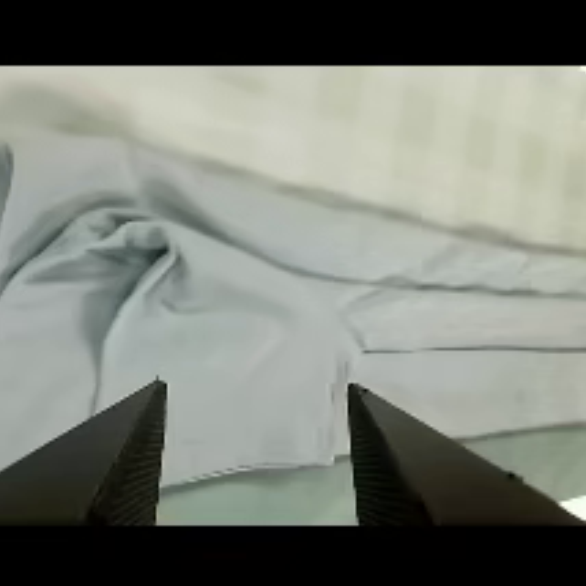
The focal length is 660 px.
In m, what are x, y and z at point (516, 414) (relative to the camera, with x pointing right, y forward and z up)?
(0.201, 0.597, -0.110)

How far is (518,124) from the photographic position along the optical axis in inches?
21.86

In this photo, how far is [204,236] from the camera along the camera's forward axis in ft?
1.237

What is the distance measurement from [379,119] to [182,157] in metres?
0.157

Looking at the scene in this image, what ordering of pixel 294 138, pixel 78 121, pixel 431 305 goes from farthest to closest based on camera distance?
1. pixel 431 305
2. pixel 294 138
3. pixel 78 121

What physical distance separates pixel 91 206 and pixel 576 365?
51.3 cm

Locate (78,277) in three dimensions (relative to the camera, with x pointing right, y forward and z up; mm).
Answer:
(-110, 333, 8)

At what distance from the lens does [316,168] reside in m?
0.423

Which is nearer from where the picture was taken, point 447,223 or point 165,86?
point 165,86

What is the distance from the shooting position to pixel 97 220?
33.6 cm

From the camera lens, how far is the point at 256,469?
1.373 feet

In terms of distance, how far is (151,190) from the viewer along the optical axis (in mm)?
353

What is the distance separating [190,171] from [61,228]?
0.260 ft

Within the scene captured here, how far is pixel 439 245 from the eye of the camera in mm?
508

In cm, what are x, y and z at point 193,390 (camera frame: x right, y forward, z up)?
(-5.9, 38.4, -5.7)

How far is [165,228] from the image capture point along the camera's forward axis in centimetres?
36.1

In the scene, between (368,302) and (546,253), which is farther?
(546,253)

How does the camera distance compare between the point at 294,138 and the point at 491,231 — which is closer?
the point at 294,138

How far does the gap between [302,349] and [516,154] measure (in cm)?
26.5

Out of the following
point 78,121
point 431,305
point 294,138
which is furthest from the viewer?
point 431,305

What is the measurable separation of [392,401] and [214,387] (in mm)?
159

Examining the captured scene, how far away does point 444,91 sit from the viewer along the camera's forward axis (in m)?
0.492

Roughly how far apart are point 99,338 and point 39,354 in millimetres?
32
